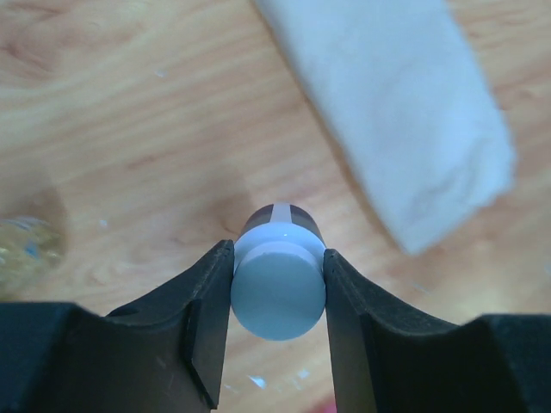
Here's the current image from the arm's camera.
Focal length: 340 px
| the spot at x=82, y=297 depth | 0.266 m |
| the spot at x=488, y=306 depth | 0.350 m |
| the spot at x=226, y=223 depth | 0.285 m |
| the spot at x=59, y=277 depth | 0.261 m |
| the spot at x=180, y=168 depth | 0.273 m |
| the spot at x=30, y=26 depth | 0.242 m |
